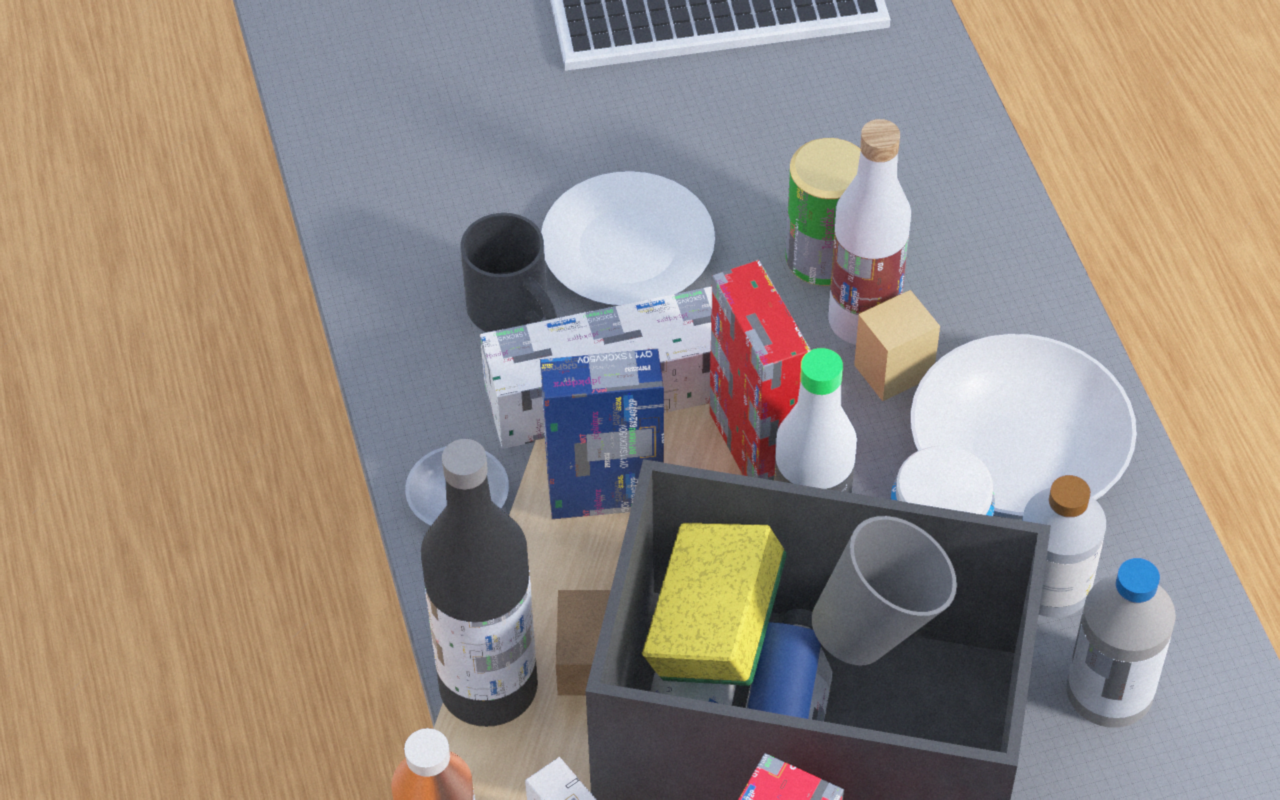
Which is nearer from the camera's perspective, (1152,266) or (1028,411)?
(1028,411)

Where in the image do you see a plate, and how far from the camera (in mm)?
(627,237), 2340 mm

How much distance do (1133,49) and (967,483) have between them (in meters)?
1.506

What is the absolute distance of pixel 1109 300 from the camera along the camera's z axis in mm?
3174

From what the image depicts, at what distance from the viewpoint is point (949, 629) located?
6.822ft

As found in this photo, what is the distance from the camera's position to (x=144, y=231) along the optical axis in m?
3.251

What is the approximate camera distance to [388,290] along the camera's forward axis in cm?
231.4

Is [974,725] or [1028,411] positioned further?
[1028,411]

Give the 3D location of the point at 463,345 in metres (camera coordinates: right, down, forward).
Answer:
(-0.148, -0.046, 2.278)

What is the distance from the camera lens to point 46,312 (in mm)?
3179

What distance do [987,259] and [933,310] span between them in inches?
2.93

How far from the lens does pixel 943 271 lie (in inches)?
91.33

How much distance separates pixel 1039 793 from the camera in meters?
2.022

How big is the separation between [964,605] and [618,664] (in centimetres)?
27.4

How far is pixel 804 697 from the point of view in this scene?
1950mm

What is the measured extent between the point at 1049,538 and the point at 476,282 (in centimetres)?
52.4

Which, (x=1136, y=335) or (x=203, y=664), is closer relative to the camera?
(x=203, y=664)

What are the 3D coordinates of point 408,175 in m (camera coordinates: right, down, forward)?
(-0.204, -0.198, 2.390)

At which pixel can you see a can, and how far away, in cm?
[816,205], 222.6 cm
